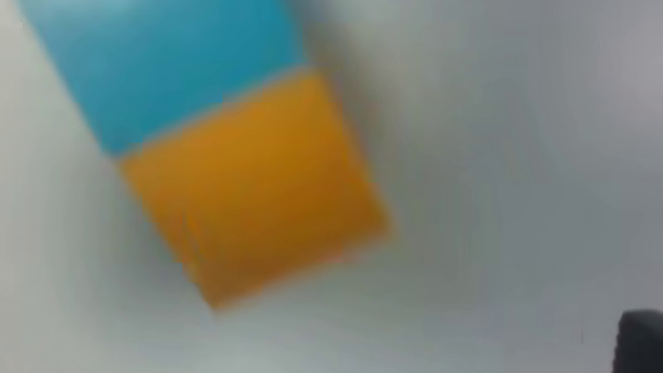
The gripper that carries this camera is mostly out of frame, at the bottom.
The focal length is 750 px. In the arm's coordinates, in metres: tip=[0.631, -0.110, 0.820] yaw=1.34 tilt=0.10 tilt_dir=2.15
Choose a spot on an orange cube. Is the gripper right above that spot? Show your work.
Orange cube: at (250, 189)
Where the gripper would land: (272, 277)
Gap right in the picture ≈ -0.003 m
Gap up in the picture ≈ 0.019 m
Picture right, in the arm's axes = (cos(yaw), sin(yaw)) = (cos(1.34), sin(1.34)) = (0.229, 0.973)
Picture up, in the arm's axes = (-sin(yaw), cos(yaw)) = (-0.973, 0.229)
Move = gap right · picture right + gap up · picture up = -0.003 · (0.229, 0.973) + 0.019 · (-0.973, 0.229) = (-0.019, 0.001) m
New position = tip + move = (0.631, -0.110) + (-0.019, 0.001) = (0.612, -0.109) m
Length of the move = √((-0.019)² + 0.001²) = 0.019 m
Lined up (within 0.02 m)? 0.019 < 0.02, so yes
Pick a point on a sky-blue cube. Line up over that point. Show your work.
Sky-blue cube: at (163, 25)
Where the gripper would land: (272, 277)
Gap right in the picture ≈ -0.019 m
Gap up in the picture ≈ 0.049 m
Picture right, in the arm's axes = (cos(yaw), sin(yaw)) = (cos(1.34), sin(1.34)) = (0.229, 0.973)
Picture up, in the arm's axes = (-sin(yaw), cos(yaw)) = (-0.973, 0.229)
Move = gap right · picture right + gap up · picture up = -0.019 · (0.229, 0.973) + 0.049 · (-0.973, 0.229) = (-0.052, -0.007) m
New position = tip + move = (0.631, -0.110) + (-0.052, -0.007) = (0.579, -0.117) m
Length of the move = √((-0.052)² + (-0.007)²) = 0.052 m
Lined up to begin with (within 0.02 m)? 0.052 ≥ 0.02, so no
